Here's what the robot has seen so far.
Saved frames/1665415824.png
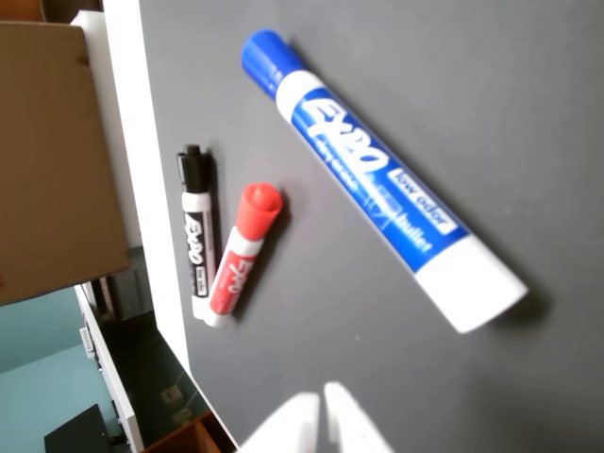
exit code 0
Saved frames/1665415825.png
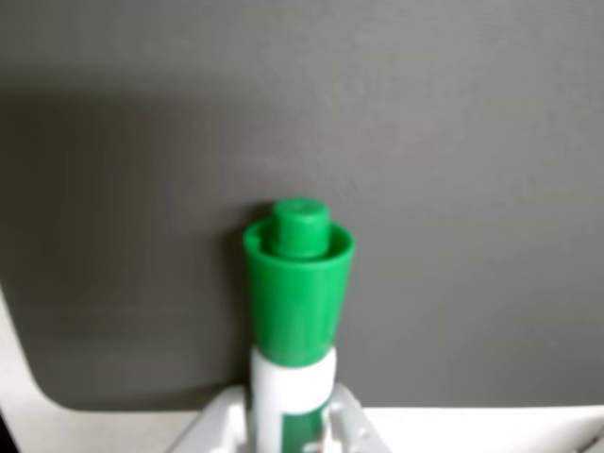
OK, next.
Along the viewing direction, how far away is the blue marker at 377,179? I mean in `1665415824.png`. About 9.2 centimetres.
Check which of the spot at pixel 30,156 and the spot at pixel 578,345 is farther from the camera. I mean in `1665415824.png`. The spot at pixel 30,156.
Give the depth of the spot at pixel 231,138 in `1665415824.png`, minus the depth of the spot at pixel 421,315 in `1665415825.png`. 10.6 centimetres.
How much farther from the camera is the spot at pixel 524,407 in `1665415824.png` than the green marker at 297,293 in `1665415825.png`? 3.6 centimetres.
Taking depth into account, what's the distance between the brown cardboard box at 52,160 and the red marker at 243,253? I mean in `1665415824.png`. About 55.5 centimetres.
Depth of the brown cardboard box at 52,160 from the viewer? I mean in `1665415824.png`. About 54.9 centimetres.
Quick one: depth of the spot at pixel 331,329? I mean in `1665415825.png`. About 6.3 centimetres.
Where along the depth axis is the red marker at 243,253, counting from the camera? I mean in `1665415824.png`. About 17.2 centimetres.
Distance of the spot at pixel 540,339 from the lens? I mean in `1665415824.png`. About 8.4 centimetres.
